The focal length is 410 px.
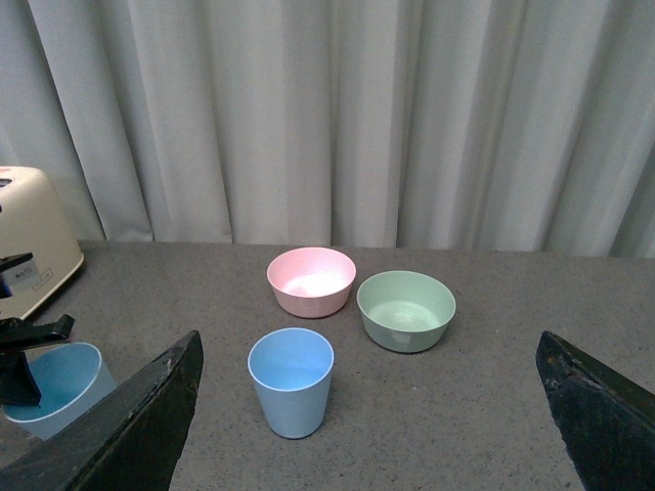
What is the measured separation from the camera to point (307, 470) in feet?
1.180

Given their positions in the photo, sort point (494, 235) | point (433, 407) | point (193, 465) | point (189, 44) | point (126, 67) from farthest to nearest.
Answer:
1. point (494, 235)
2. point (126, 67)
3. point (189, 44)
4. point (433, 407)
5. point (193, 465)

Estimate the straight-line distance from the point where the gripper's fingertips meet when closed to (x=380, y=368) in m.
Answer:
0.382

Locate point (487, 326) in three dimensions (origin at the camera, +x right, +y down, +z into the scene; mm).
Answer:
(205, 98, 523)

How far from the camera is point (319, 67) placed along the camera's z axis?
0.561 m

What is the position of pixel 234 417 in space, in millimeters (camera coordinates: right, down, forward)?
(-93, 168, 407)

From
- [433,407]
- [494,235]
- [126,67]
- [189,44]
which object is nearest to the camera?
[433,407]

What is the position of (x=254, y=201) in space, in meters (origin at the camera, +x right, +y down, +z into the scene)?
(-0.123, -0.082, 0.679)

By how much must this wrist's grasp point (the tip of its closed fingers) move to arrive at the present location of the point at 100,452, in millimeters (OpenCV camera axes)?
(-43, 9, -38)

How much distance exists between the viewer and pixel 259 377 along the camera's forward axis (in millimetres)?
376

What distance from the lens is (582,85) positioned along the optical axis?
1.819 ft

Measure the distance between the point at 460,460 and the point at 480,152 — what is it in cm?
45.9

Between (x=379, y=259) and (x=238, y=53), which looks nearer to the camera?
(x=238, y=53)

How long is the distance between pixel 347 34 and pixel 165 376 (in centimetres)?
57.4

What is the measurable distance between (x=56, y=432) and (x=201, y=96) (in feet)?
1.468

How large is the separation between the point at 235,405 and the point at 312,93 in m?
0.418

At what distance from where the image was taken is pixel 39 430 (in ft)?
1.067

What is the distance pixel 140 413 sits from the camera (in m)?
0.072

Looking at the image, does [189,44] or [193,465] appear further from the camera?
[189,44]

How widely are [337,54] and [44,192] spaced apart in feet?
1.464

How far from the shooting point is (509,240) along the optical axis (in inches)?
27.89

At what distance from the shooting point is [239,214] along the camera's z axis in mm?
700

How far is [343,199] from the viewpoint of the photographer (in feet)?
2.241

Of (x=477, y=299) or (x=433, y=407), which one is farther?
(x=477, y=299)

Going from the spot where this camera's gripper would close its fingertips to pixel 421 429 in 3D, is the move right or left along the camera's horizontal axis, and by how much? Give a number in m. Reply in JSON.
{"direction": "right", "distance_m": 0.083}

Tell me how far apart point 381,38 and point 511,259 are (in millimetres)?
398

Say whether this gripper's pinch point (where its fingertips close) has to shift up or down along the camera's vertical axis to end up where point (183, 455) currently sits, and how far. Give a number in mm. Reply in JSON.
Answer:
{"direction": "down", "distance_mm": 166}
